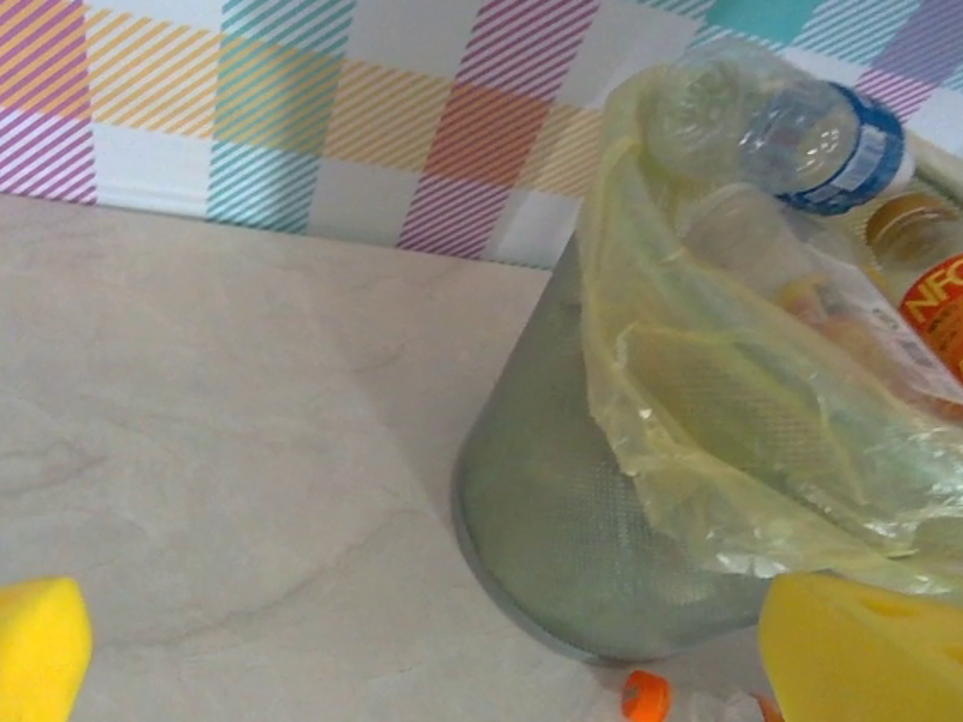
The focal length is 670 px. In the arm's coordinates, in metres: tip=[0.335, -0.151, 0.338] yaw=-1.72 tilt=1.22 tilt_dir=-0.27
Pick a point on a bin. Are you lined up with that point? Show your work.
Bin: at (565, 527)
Where the gripper would land if lowered vertically: below the image
Offset right in the image ≈ 0.144 m
Offset up in the image ≈ 0.137 m
Image right, in the arm's axes = (cos(yaw), sin(yaw)) = (cos(-1.72), sin(-1.72)) = (-0.149, -0.989)
Image up, in the arm's axes = (-sin(yaw), cos(yaw)) = (0.989, -0.149)
Move = offset right × image right + offset up × image up = 0.144 × (-0.149, -0.989) + 0.137 × (0.989, -0.149) = (0.114, -0.163) m
Target = tip + move = (0.335, -0.151) + (0.114, -0.163) = (0.449, -0.314) m
Length of the move = √(0.114² + (-0.163)²) = 0.199 m
Lined up (within 0.02 m)? 0.199 ≥ 0.02, so no
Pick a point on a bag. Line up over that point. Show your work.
Bag: at (702, 390)
Where the gripper would land if lowered vertically: below the image
Offset right in the image ≈ 0.127 m
Offset up in the image ≈ 0.118 m
Image right, in the arm's axes = (cos(yaw), sin(yaw)) = (cos(-1.72), sin(-1.72)) = (-0.149, -0.989)
Image up, in the arm's axes = (-sin(yaw), cos(yaw)) = (0.989, -0.149)
Move = offset right × image right + offset up × image up = 0.127 × (-0.149, -0.989) + 0.118 × (0.989, -0.149) = (0.098, -0.143) m
Target = tip + move = (0.335, -0.151) + (0.098, -0.143) = (0.433, -0.294) m
Length of the move = √(0.098² + (-0.143)²) = 0.173 m
Lined up before moving (within 0.02 m)? 0.173 ≥ 0.02, so no
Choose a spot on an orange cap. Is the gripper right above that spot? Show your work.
Orange cap: at (645, 698)
Where the gripper would land if lowered vertically: below the image
Offset right in the image ≈ 0.233 m
Offset up in the image ≈ 0.084 m
Image right, in the arm's axes = (cos(yaw), sin(yaw)) = (cos(-1.72), sin(-1.72)) = (-0.149, -0.989)
Image up, in the arm's axes = (-sin(yaw), cos(yaw)) = (0.989, -0.149)
Move = offset right × image right + offset up × image up = 0.233 × (-0.149, -0.989) + 0.084 × (0.989, -0.149) = (0.048, -0.243) m
Target = tip + move = (0.335, -0.151) + (0.048, -0.243) = (0.383, -0.394) m
Length of the move = √(0.048² + (-0.243)²) = 0.248 m
Lined up (within 0.02 m)? 0.248 ≥ 0.02, so no
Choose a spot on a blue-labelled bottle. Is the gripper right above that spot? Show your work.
Blue-labelled bottle: at (770, 125)
Where the gripper would land if lowered vertically: below the image
Offset right in the image ≈ 0.179 m
Offset up in the image ≈ 0.255 m
Image right, in the arm's axes = (cos(yaw), sin(yaw)) = (cos(-1.72), sin(-1.72)) = (-0.149, -0.989)
Image up, in the arm's axes = (-sin(yaw), cos(yaw)) = (0.989, -0.149)
Move = offset right × image right + offset up × image up = 0.179 × (-0.149, -0.989) + 0.255 × (0.989, -0.149) = (0.226, -0.215) m
Target = tip + move = (0.335, -0.151) + (0.226, -0.215) = (0.561, -0.366) m
Length of the move = √(0.226² + (-0.215)²) = 0.312 m
Lined up (within 0.02 m)? 0.312 ≥ 0.02, so no
